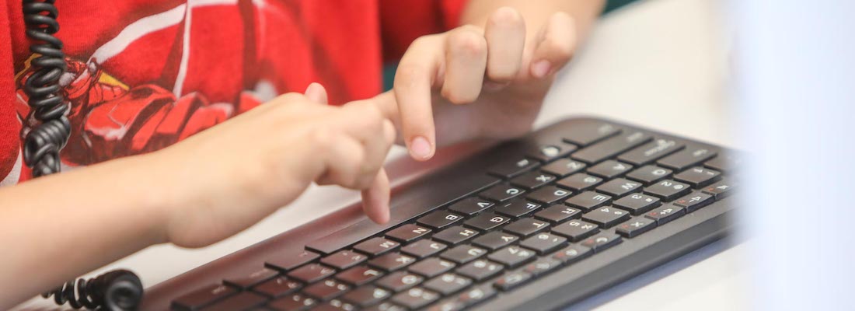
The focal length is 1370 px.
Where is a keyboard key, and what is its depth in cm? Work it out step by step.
Pixel: (404, 211)
Opposite edges: (307, 249), (495, 179)
Apparent size = √((495 - 307)² + (249 - 179)²) = 201 px
Actual size ≈ 10.0 cm
Distance from the camera = focal length · actual size / apparent size = 1370 · 10.0 / 201 = 68.2 cm
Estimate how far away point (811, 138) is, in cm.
42.1
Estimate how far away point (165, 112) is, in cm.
83.7
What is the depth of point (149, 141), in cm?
82.9
